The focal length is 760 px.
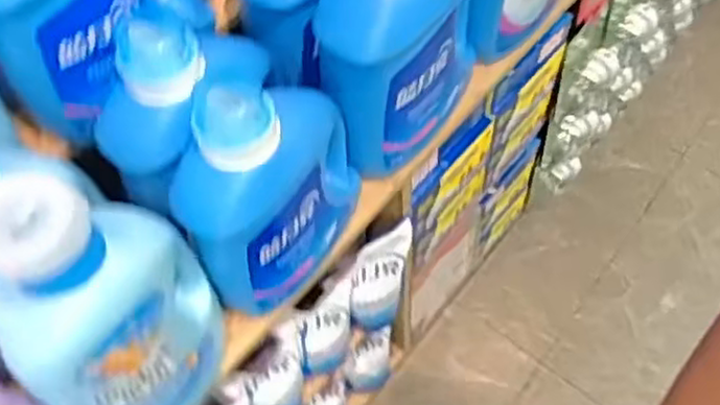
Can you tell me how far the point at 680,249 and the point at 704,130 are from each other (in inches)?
11.77

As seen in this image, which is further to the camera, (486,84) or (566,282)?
(566,282)

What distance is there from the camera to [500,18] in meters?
0.83

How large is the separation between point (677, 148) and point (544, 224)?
36.7 centimetres

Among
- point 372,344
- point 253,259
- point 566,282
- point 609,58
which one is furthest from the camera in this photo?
point 566,282

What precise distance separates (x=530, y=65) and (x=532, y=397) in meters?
0.69

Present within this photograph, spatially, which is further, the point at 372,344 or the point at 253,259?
the point at 372,344

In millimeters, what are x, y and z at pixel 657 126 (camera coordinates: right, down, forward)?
(670, -170, 1623)

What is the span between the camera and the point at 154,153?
647 millimetres

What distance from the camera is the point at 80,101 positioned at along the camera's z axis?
0.66 meters

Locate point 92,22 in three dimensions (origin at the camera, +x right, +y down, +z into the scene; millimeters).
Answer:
(-202, -139, 610)

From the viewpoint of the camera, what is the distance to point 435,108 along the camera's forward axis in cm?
78.4

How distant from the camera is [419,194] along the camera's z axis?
925 mm

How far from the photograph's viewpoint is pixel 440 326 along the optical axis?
144.9 centimetres

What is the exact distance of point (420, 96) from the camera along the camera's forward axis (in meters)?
0.74

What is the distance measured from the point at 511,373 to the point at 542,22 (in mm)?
736

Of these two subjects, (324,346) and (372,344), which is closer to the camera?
(324,346)

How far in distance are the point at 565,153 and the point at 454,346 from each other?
416mm

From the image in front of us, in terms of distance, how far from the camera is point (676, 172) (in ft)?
5.25

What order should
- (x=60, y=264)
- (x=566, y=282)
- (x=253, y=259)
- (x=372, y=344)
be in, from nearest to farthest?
(x=60, y=264) < (x=253, y=259) < (x=372, y=344) < (x=566, y=282)

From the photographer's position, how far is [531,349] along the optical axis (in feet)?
4.67

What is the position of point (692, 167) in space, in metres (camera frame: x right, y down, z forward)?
(0.743, -0.077, 1.604)

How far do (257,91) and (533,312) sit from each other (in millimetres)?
1017
